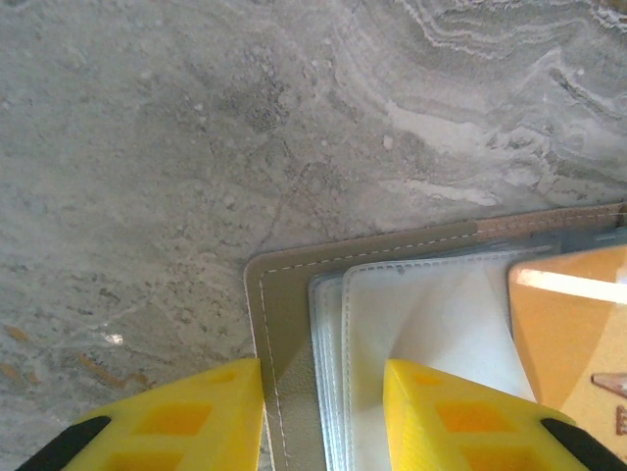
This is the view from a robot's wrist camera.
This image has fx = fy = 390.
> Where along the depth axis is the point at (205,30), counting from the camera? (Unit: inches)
approx. 2.8 inches
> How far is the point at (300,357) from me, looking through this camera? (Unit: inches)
approx. 3.8 inches
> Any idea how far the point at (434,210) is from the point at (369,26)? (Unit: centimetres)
approx. 4.4 centimetres
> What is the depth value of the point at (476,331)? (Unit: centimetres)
approx. 10.0 centimetres
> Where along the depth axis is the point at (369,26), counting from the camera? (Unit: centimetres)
approx. 7.9 centimetres
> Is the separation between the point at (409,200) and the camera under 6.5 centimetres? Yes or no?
no
